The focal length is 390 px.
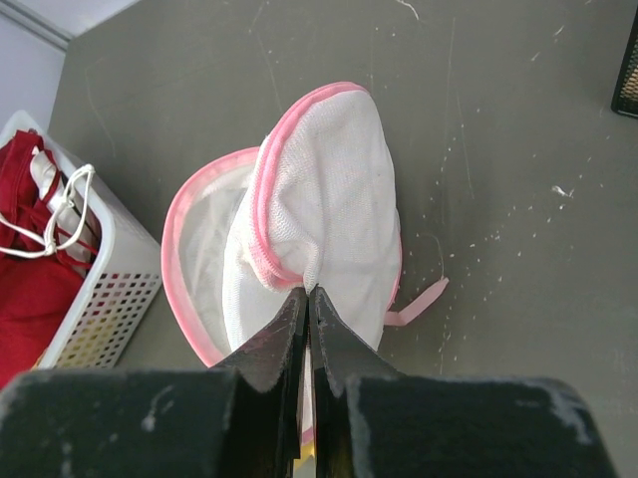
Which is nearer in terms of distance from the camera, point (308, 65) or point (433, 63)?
point (433, 63)

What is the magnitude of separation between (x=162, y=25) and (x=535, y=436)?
68.3 cm

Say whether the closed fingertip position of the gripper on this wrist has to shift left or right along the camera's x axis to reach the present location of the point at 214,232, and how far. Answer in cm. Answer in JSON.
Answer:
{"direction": "left", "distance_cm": 6.5}

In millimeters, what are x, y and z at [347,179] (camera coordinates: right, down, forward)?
(12, -25, 158)

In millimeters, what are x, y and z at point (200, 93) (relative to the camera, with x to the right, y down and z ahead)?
(-147, -187, 485)

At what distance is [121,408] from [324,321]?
0.077 m

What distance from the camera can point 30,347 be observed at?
0.375 meters

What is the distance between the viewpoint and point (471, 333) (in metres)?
0.268

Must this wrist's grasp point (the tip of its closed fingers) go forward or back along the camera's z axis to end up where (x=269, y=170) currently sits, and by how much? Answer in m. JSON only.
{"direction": "back", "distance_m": 0.022}

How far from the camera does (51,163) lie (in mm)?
404

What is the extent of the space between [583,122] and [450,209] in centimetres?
10.3

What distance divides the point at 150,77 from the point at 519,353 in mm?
573

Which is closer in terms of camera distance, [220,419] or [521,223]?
[220,419]

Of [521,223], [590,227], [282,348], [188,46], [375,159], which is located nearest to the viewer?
[282,348]

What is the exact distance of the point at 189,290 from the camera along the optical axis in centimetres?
24.5

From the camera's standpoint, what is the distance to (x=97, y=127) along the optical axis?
607 mm

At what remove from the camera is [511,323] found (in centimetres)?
25.6

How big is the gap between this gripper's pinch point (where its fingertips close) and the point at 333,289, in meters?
0.014

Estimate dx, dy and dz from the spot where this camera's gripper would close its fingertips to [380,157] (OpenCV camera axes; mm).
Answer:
(31, -58, 26)

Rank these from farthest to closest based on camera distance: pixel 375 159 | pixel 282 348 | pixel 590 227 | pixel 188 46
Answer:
pixel 188 46 → pixel 590 227 → pixel 375 159 → pixel 282 348

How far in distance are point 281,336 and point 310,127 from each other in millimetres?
77

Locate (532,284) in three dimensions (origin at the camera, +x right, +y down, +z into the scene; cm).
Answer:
(14.0, 2.8, 25.5)

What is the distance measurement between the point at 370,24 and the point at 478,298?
275mm

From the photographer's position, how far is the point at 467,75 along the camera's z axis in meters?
0.310

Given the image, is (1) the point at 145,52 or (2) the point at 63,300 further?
(1) the point at 145,52

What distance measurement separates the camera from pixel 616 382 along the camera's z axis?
0.728ft

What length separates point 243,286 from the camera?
139mm
